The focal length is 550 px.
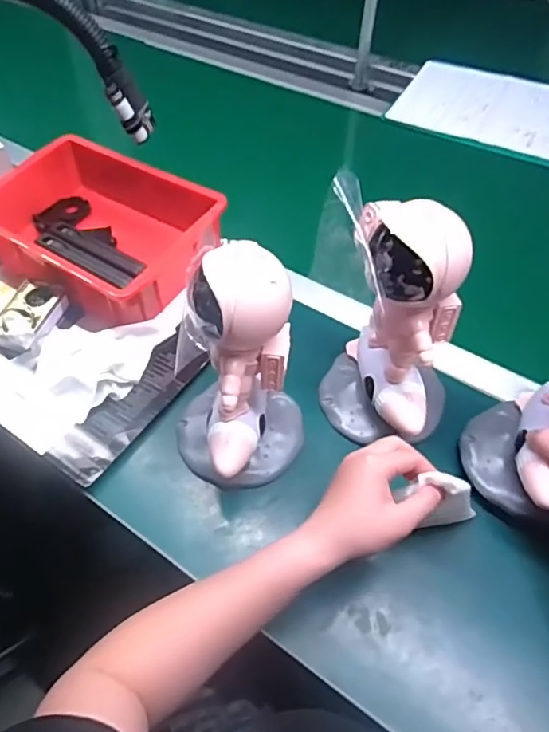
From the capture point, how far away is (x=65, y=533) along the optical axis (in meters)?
0.842

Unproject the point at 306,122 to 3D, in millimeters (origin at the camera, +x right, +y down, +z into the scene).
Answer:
(59, -505, 1168)

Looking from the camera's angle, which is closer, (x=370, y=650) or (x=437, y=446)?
(x=370, y=650)

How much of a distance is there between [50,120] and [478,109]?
0.935 m

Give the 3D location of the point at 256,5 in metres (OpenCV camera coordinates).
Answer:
(-0.061, -0.997, 1.551)

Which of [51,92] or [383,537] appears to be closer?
[383,537]

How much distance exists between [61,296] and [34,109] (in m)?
0.829

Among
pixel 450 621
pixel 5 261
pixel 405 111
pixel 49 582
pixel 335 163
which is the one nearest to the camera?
pixel 450 621

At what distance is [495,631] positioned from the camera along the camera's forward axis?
48.7 cm

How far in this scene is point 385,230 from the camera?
467mm

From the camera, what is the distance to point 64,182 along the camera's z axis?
0.775 meters

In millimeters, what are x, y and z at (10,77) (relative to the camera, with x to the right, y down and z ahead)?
(-592, -640, 1182)

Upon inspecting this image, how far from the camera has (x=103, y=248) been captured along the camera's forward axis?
628 millimetres

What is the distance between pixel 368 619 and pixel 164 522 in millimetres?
206

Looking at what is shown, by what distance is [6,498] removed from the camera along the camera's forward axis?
79.3 cm

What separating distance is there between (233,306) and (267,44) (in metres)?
0.938

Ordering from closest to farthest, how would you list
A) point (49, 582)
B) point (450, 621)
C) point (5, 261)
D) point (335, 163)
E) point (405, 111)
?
point (450, 621) → point (5, 261) → point (49, 582) → point (405, 111) → point (335, 163)

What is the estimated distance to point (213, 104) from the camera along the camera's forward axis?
1.188 meters

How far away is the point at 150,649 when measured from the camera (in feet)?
1.297

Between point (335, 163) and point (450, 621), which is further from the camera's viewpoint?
point (335, 163)

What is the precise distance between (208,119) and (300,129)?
8.18 inches

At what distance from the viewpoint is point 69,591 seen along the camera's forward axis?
2.750 ft

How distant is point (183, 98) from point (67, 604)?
3.369 feet
